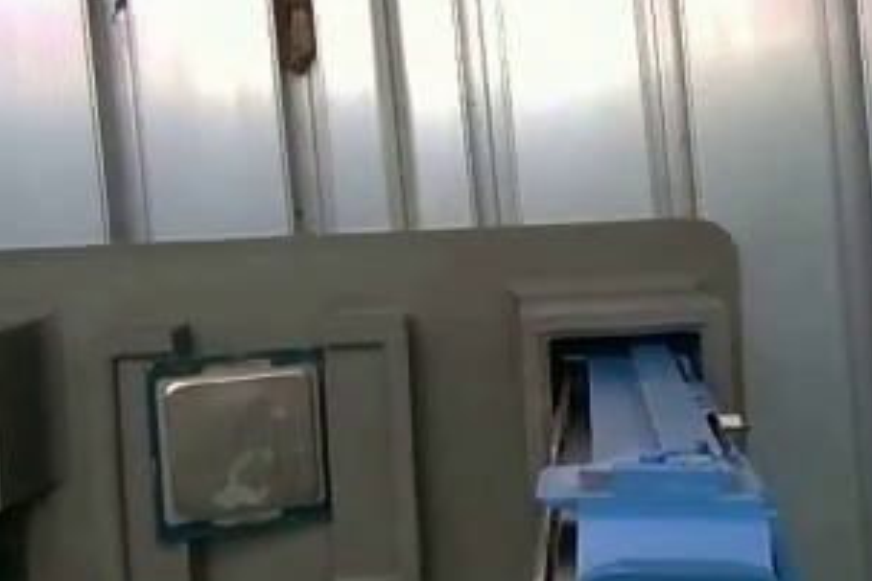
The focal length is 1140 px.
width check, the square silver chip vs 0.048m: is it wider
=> No.
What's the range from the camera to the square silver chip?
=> About 0.232m.
